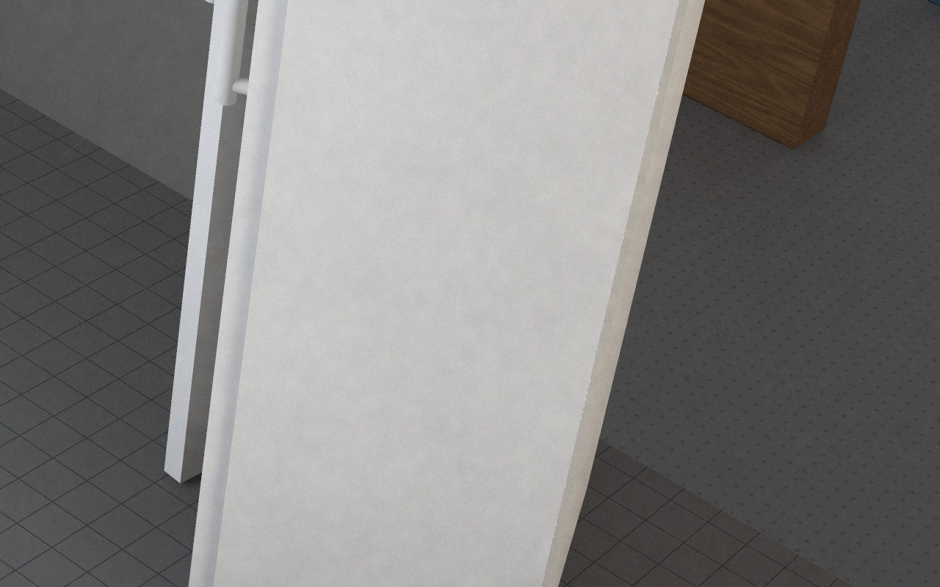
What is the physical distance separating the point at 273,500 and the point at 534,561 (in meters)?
0.130

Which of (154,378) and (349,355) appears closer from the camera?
(349,355)

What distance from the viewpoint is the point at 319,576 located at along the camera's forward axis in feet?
3.775

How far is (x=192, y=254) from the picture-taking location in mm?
1237

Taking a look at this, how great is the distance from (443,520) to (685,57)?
0.250 meters

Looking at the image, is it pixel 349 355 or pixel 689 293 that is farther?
pixel 689 293

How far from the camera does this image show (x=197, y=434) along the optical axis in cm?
130.6

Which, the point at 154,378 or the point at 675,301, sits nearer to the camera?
the point at 154,378

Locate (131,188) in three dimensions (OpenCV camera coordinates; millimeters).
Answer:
(-227, -71, 1561)

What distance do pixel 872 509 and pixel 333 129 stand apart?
184.8 cm

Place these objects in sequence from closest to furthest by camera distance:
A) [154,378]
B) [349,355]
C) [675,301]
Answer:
[349,355] → [154,378] → [675,301]

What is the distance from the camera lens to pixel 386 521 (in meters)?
1.122

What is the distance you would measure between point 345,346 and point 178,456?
26.9 centimetres

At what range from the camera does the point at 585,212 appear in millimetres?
1005

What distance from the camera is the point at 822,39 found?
3313mm

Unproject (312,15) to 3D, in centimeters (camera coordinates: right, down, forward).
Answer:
(-6.6, -11.7, 98.3)

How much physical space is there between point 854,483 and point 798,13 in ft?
2.697

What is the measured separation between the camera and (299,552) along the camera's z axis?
1.145 meters

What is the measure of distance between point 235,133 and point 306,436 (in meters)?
0.181

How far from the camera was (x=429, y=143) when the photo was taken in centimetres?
100.4

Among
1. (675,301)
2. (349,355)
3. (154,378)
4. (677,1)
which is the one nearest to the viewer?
(677,1)

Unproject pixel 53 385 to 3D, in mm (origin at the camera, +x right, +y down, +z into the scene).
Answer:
(-245, 54, 1377)

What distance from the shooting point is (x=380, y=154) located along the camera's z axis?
3.321 ft
